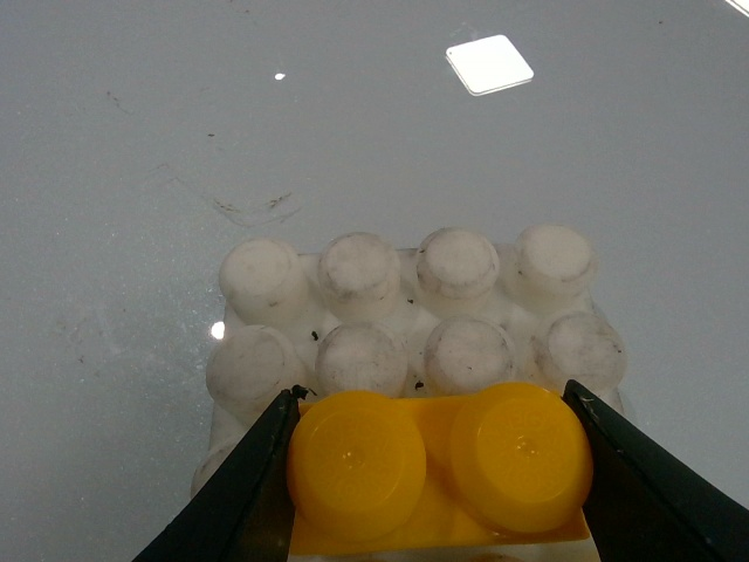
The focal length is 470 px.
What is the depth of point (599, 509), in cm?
8.5
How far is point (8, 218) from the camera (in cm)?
19.6
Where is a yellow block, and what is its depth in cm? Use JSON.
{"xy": [489, 467], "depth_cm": 8.1}
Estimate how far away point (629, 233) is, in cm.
18.7
